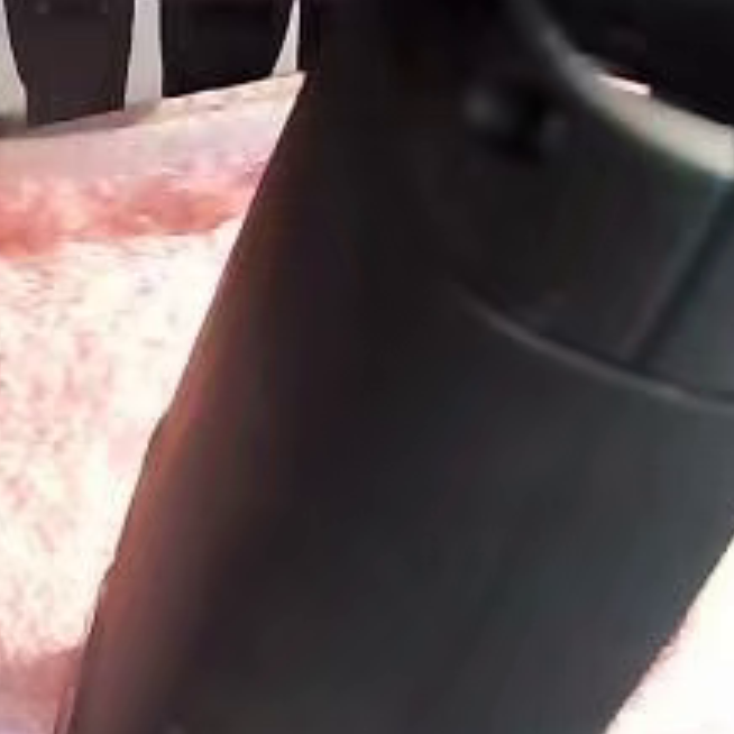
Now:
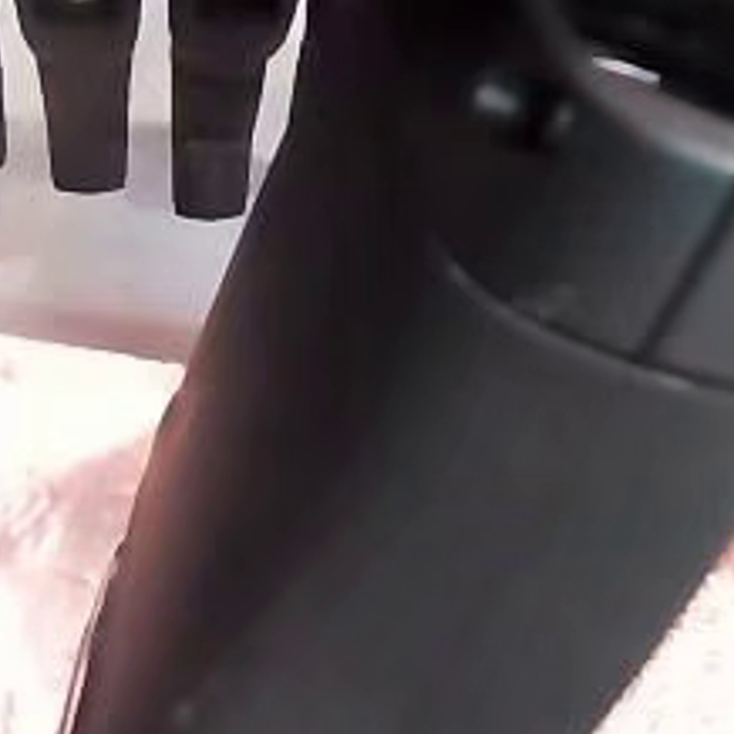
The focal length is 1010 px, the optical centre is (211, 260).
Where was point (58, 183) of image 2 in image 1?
moved
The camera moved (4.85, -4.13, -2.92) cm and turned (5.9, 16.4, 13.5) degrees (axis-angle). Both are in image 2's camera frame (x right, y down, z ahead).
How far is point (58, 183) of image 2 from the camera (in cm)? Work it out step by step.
In image 1: it moved, so can't triangulate
Depth ≈ 5.7 cm
